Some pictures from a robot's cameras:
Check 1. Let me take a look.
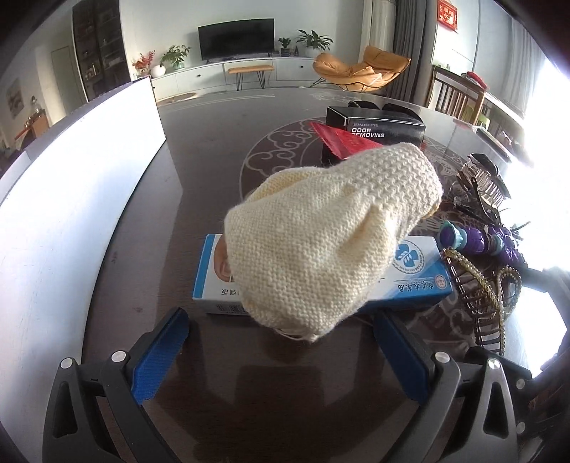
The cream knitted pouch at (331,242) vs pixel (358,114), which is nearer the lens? The cream knitted pouch at (331,242)
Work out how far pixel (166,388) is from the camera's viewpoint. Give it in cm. 9.8 centimeters
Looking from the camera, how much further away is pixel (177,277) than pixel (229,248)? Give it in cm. 6.4 centimeters
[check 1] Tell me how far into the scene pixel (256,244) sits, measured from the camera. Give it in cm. 7.0 centimeters
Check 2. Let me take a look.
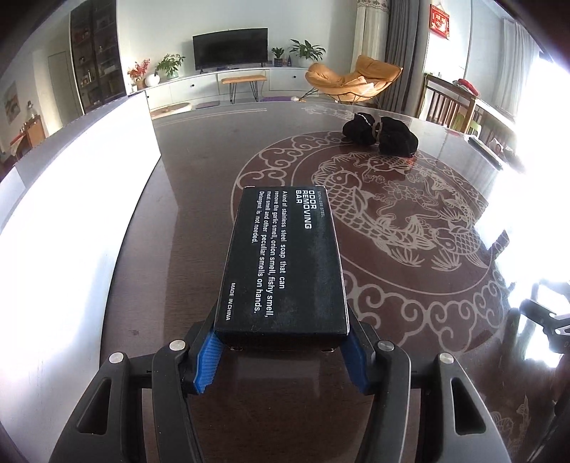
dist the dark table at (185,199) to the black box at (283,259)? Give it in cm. 14.7 centimeters
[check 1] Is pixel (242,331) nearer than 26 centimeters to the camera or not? Yes
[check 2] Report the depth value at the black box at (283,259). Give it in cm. 10.7 centimeters
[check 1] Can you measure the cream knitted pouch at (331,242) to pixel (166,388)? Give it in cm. 11.8 centimeters
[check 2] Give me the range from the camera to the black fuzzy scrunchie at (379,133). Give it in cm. 25.0 centimeters
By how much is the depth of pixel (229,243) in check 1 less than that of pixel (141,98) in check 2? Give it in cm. 10.6 centimeters
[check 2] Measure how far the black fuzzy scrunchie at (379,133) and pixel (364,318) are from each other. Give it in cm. 24.7 centimeters
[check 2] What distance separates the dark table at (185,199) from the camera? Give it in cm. 20.5 centimeters
